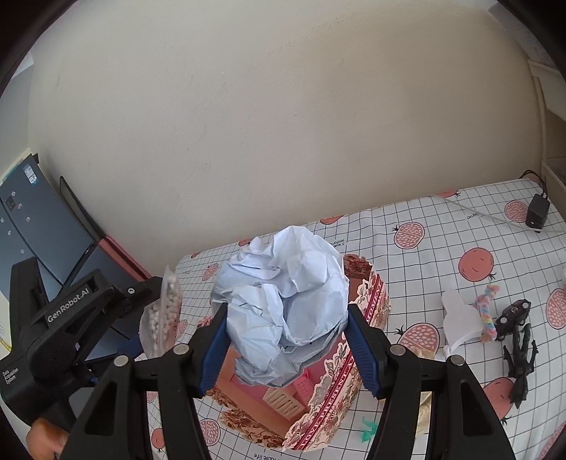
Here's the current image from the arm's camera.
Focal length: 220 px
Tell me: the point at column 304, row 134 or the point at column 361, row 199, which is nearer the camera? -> point at column 304, row 134
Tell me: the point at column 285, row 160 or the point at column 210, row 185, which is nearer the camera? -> point at column 285, row 160
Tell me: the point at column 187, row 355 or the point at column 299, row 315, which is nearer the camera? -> point at column 187, row 355
